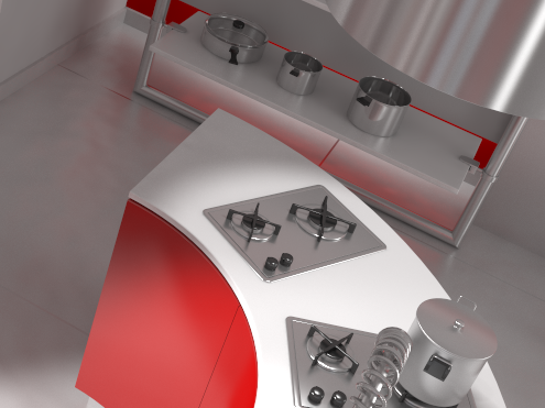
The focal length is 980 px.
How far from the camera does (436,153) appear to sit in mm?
4304

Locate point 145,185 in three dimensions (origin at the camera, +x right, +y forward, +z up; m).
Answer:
(-0.35, 2.66, 0.05)

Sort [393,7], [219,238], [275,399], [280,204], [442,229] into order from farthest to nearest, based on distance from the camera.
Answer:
1. [442,229]
2. [280,204]
3. [219,238]
4. [275,399]
5. [393,7]

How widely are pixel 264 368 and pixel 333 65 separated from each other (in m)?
2.67

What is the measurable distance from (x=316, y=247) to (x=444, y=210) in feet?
7.25

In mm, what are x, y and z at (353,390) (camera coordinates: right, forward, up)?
(182, 2270, -424)

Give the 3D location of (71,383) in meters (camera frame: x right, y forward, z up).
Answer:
(-0.66, 3.18, -0.59)

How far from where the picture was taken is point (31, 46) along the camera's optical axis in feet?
14.5

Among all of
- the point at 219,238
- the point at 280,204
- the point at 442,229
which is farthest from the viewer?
the point at 442,229

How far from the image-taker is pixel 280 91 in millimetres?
4326

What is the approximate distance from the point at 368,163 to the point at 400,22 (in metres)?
3.08

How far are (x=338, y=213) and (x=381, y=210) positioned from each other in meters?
1.76

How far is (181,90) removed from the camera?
4910 millimetres

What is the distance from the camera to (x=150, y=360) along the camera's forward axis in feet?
9.24

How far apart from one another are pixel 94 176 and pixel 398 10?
2497mm

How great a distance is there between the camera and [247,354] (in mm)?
2367

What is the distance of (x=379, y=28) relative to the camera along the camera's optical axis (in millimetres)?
1869

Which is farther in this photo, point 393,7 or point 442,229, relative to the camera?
point 442,229

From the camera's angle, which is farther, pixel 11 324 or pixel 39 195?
pixel 39 195

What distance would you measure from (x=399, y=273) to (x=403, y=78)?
2.06 m

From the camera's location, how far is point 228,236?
2.58 meters

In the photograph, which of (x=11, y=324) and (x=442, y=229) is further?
(x=442, y=229)

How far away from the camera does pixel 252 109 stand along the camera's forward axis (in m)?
4.98
